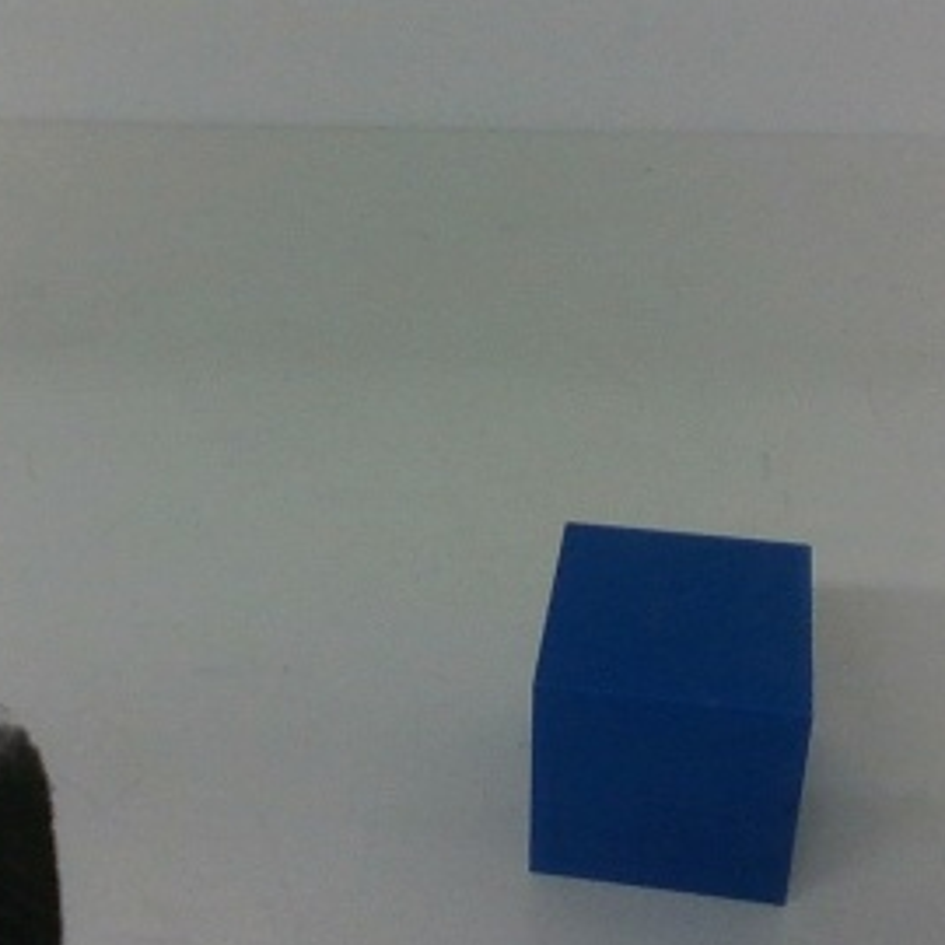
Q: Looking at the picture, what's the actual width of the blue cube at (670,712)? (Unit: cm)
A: Around 4.8 centimeters
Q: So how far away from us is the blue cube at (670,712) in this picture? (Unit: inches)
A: Around 10.9 inches
